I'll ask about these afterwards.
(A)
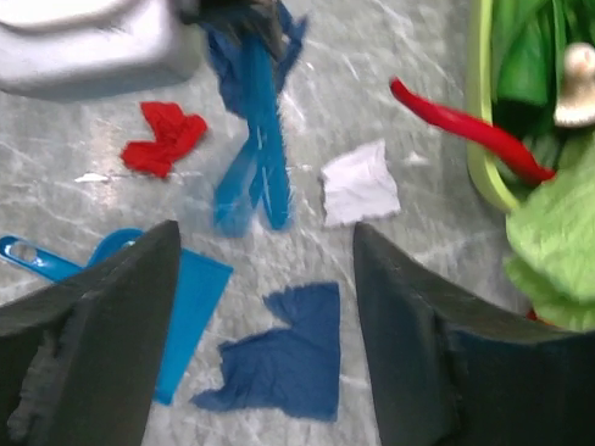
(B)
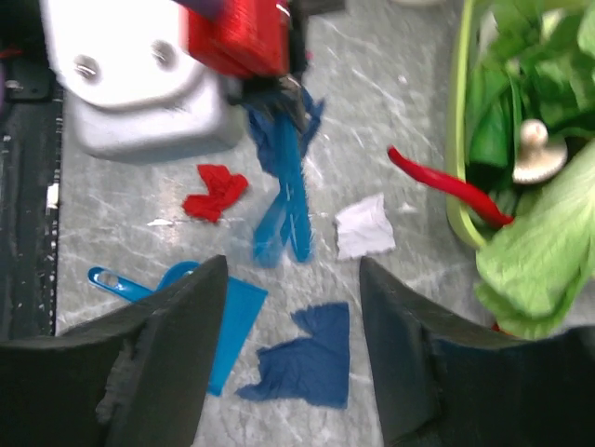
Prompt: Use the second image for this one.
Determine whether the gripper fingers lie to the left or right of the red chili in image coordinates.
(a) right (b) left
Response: (b) left

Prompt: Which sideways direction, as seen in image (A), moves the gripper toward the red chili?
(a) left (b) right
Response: (b) right

